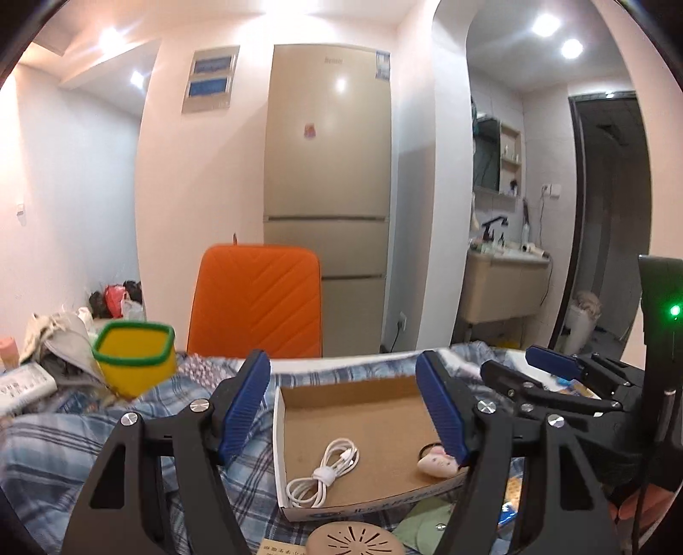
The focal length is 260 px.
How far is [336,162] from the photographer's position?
0.96 meters

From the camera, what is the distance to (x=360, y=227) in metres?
1.05

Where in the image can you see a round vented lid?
(354, 540)

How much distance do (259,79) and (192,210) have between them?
912mm

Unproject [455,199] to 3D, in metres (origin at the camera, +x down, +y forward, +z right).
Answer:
(-0.429, 1.179, 0.576)

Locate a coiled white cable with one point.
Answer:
[325,474]

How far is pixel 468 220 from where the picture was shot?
1.23 m

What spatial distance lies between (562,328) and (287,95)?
7.584 feet

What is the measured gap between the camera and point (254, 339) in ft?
2.10

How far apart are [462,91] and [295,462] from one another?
63.64 inches

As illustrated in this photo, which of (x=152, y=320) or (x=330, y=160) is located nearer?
(x=330, y=160)

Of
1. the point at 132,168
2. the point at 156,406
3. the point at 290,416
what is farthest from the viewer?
the point at 132,168

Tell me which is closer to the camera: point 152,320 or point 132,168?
point 152,320

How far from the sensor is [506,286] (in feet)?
4.50

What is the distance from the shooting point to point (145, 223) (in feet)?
4.23

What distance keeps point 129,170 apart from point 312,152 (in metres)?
2.77

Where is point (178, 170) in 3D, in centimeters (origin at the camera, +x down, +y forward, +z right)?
(-68.8, 125.2, -97.8)

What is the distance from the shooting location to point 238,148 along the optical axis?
1.30 meters

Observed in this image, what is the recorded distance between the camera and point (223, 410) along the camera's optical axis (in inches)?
2.76
